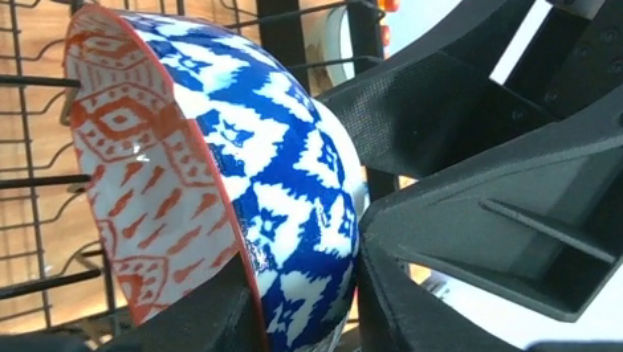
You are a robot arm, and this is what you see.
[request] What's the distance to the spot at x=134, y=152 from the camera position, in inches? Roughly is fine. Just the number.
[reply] 7
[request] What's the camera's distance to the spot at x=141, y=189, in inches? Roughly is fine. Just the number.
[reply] 7
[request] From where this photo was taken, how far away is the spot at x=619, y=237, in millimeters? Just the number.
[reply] 169
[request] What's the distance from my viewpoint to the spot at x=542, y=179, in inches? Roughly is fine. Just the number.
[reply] 6
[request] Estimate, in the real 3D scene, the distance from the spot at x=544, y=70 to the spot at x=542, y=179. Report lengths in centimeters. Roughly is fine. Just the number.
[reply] 8
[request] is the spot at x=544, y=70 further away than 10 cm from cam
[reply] Yes.
